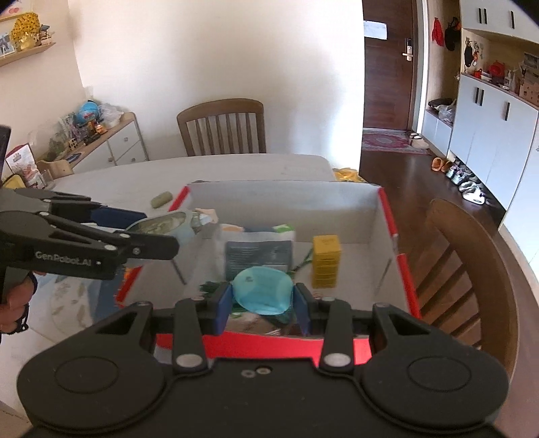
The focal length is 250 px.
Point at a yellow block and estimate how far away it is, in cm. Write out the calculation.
Position in the image: (325, 261)
Edges: (311, 261), (340, 261)
Span in pixels = 340 - 311 = 29 px
True span ≈ 3.5 cm
Depth = focal length × true span / span in pixels = 250 × 3.5 / 29 = 30.2 cm
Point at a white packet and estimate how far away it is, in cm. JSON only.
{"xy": [259, 251], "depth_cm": 33.7}
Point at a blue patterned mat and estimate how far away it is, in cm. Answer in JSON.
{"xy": [71, 300], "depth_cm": 34.5}
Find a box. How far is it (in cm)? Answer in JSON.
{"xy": [359, 269], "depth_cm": 34.5}
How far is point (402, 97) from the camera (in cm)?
233.3
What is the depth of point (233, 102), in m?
1.124
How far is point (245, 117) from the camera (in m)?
1.196
